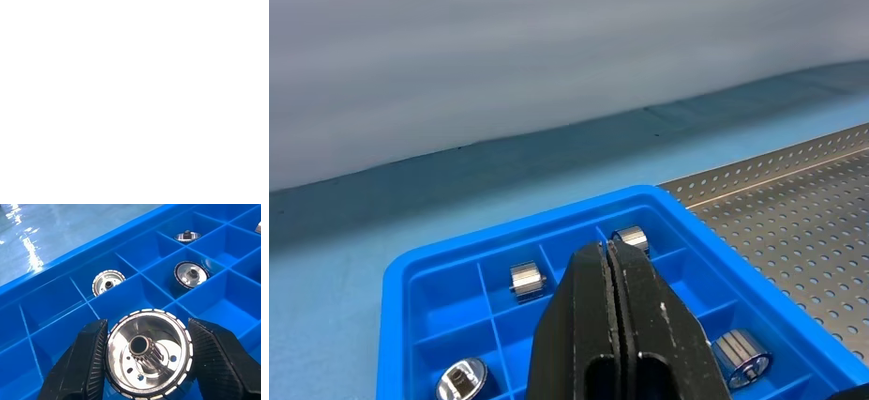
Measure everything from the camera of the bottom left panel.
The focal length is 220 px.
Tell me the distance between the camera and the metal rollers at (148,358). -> 8.6 centimetres
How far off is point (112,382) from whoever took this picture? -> 8.5 centimetres
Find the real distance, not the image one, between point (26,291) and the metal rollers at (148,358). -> 15.3 centimetres
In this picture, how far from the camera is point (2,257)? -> 38.0 centimetres
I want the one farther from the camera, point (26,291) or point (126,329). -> Point (26,291)
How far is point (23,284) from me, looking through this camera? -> 19.1 centimetres
